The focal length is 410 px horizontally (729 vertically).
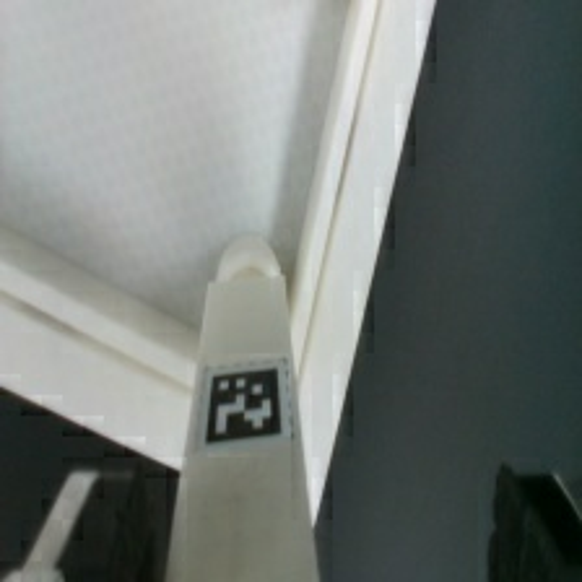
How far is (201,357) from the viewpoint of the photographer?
13.2 centimetres

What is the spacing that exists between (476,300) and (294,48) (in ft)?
0.40

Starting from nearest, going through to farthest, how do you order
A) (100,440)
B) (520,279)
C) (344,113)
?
(344,113) < (100,440) < (520,279)

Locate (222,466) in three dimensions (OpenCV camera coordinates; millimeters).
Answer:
(-18, 25, 102)

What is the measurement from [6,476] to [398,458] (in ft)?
0.66

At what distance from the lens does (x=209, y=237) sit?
0.20m

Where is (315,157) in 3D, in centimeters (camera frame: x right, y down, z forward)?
(1.0, -3.6, 20.2)

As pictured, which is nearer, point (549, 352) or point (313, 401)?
point (313, 401)

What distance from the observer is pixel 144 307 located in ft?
0.64

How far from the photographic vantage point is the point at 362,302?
0.605 feet

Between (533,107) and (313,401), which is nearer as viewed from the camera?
(313,401)

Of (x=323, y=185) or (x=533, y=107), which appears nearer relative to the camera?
(x=323, y=185)

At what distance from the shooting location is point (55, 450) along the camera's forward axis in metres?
0.20

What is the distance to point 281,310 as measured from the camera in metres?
0.15

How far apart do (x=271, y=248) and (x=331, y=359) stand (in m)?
0.04

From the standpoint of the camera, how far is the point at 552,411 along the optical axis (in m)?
0.24

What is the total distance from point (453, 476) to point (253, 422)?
16.4cm

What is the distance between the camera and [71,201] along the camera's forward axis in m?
0.19

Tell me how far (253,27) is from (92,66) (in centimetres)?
7.2

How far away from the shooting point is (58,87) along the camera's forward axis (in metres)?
0.18

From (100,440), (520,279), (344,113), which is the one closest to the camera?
(344,113)

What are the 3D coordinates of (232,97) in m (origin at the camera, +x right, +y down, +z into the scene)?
(-0.029, -0.050, 0.193)
